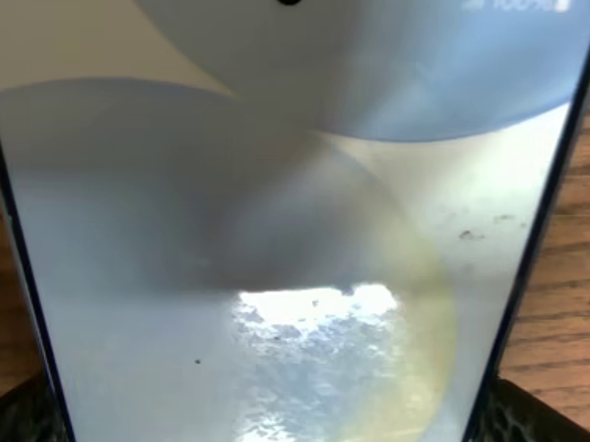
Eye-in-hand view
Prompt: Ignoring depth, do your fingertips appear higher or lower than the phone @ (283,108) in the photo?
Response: Lower.

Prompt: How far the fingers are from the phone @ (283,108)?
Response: Around 5.8 cm.

